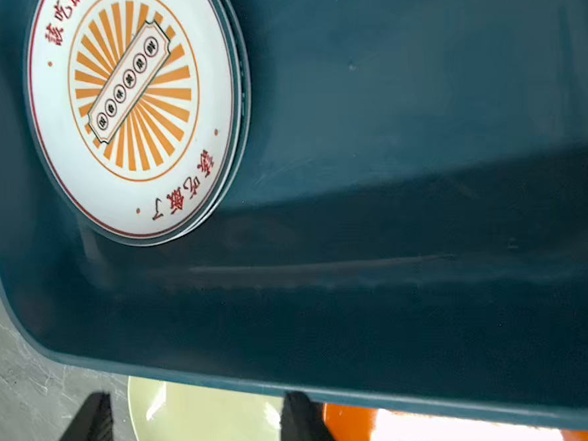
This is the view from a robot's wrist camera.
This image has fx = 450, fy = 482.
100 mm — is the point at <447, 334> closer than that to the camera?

no

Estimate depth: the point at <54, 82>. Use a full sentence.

From the lens, the point at <54, 82> is about 265 mm away.

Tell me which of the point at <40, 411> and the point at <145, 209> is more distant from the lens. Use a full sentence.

Comparing the point at <40, 411> with the point at <145, 209>, the object at greater depth is the point at <40, 411>.

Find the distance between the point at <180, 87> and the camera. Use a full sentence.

The range from the camera to the point at <180, 87> is 238 mm.

